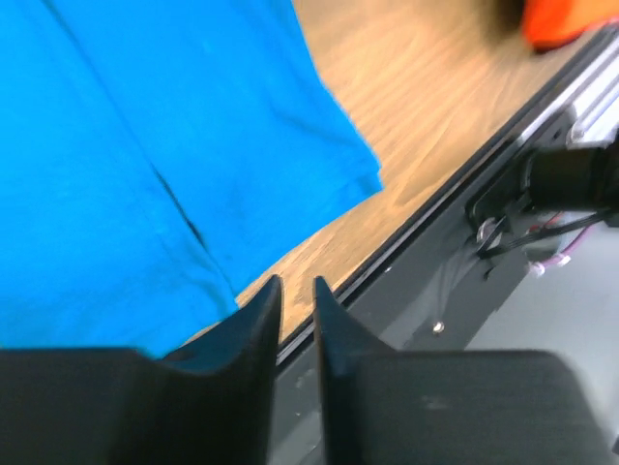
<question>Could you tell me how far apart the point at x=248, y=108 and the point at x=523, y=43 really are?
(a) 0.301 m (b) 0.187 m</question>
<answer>(a)</answer>
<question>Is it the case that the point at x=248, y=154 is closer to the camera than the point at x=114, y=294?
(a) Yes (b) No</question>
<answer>(b)</answer>
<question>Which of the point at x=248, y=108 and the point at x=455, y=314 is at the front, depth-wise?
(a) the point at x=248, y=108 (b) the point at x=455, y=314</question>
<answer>(a)</answer>
